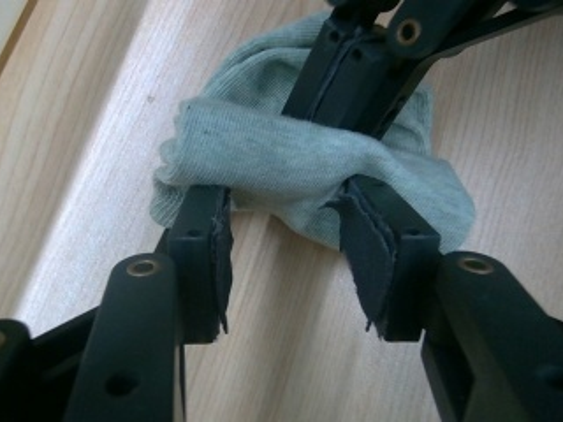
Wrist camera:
Along the optical axis, the small grey knitted cloth @ (301, 159) lies beyond the spot at pixel (41, 356) by 2.3 cm.
From the viewpoint of this photo, the spot at pixel (88, 222) is 12.9 cm away.
The camera is separated from the spot at pixel (410, 322) by 7.9 cm.
